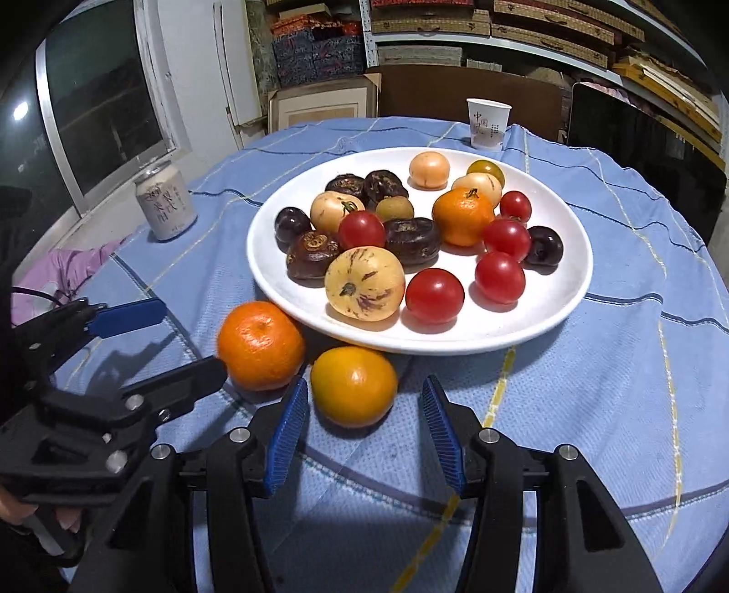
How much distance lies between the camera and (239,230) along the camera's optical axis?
0.824 feet

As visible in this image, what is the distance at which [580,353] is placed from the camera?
136 mm

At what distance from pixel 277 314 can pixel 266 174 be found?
0.319 m

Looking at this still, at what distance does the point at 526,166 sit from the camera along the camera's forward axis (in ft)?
1.072

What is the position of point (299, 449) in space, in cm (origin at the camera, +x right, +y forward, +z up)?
(-3.3, 12.3, -6.8)

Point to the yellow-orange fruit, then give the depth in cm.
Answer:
(353, 386), 11.0 cm

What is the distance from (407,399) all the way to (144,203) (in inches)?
13.56

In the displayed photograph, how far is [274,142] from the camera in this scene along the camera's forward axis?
0.481 m

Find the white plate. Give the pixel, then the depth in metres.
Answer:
[565, 292], 0.134 metres

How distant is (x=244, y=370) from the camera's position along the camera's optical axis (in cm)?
12.3

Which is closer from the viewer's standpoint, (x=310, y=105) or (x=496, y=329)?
(x=496, y=329)

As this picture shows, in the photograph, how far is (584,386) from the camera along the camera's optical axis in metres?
0.120

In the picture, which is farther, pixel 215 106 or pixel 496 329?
pixel 215 106

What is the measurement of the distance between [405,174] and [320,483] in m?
0.279

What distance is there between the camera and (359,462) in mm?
116

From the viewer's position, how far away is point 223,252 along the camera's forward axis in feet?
0.741

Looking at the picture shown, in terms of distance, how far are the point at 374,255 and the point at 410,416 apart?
0.261 ft

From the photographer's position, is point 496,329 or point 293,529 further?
point 496,329

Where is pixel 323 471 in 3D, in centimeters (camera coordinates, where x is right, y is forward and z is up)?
(-2.0, 11.5, -7.5)
